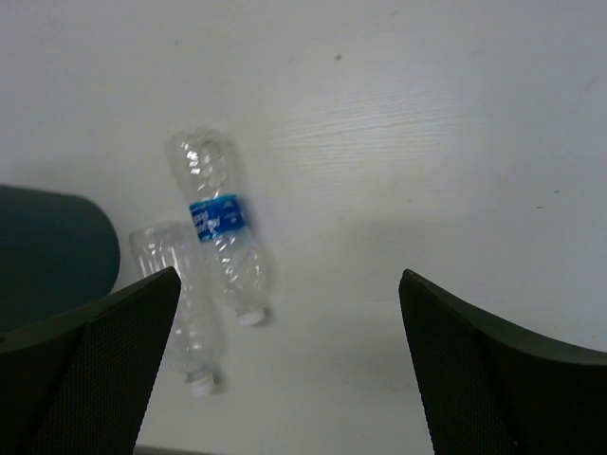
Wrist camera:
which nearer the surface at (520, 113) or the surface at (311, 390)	the surface at (520, 113)
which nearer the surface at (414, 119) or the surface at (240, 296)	the surface at (414, 119)
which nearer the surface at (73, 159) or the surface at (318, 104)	the surface at (318, 104)
